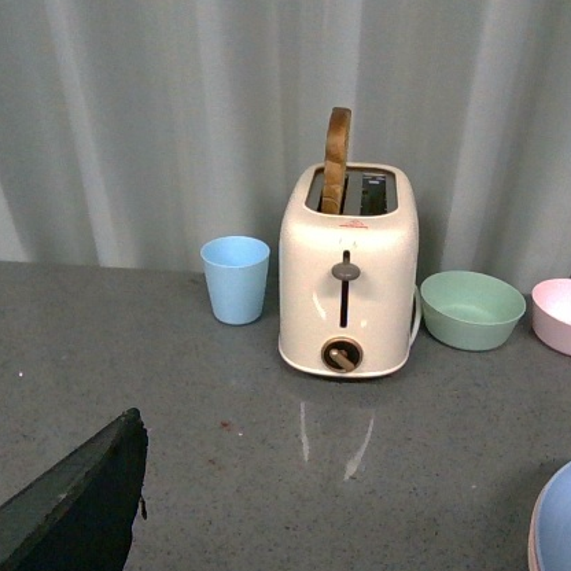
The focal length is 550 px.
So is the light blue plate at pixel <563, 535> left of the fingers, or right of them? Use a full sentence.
Aligning the TCP with the light blue plate at pixel <563, 535> requires a shift to the right.

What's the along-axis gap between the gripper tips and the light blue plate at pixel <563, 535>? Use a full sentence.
To be level with the light blue plate at pixel <563, 535>, the gripper must still advance 17.8 centimeters.

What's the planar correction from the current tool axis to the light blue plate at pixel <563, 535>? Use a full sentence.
The alignment correction needed for the light blue plate at pixel <563, 535> in the gripper's frame is 16.4 centimeters right and 26.1 centimeters down.

